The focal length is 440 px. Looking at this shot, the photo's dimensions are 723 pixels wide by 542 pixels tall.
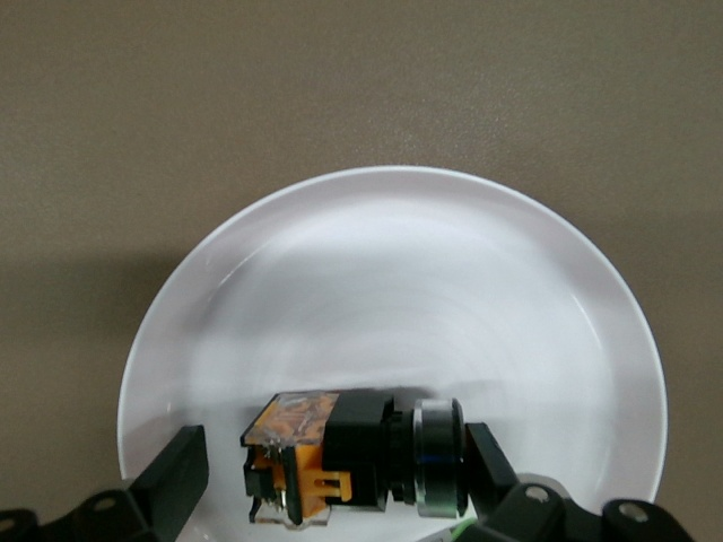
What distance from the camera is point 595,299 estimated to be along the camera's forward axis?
148mm

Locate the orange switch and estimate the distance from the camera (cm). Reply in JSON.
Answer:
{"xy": [340, 451], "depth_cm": 12.8}

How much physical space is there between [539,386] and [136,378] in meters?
0.141

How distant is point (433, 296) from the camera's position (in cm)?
15.5

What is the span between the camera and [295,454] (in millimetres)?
127

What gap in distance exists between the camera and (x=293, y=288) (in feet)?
0.504

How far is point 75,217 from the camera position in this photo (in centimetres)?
15.3

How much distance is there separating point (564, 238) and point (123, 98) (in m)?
0.154

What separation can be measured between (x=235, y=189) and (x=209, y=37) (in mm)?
51

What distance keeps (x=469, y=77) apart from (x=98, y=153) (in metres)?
0.131

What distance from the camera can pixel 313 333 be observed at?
156 mm

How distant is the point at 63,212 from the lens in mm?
152

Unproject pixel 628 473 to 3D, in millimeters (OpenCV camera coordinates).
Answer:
(95, 72, 155)

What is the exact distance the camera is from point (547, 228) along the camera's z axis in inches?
5.54

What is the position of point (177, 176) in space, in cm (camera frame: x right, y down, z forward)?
(-6.5, -3.4, 15.2)
